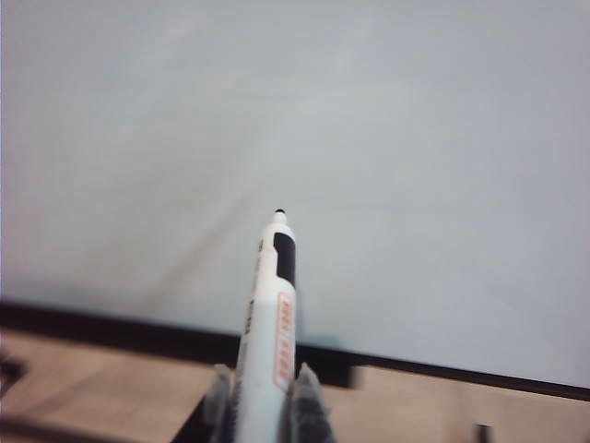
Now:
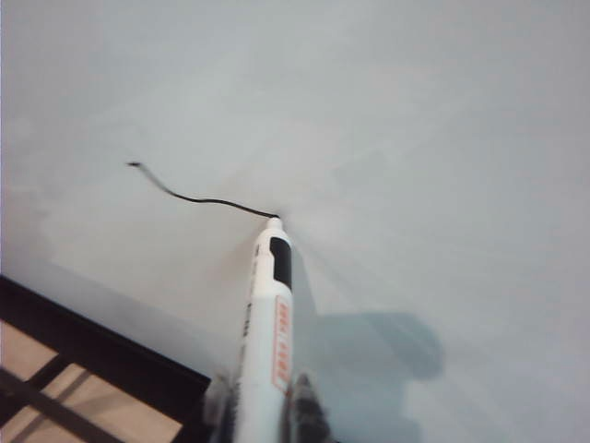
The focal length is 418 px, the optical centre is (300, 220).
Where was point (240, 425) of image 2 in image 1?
on the gripper
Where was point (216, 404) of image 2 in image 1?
on the gripper
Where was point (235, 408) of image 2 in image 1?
on the gripper
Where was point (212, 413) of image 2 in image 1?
on the gripper
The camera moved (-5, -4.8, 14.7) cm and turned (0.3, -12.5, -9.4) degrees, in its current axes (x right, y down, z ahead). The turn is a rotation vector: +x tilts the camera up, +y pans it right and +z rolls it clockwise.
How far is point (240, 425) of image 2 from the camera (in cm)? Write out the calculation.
In image 1: it moves with the camera, so can't triangulate
Depth ≈ 8.6 cm
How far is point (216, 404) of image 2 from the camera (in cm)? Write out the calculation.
In image 1: it moves with the camera, so can't triangulate
Depth ≈ 8.5 cm
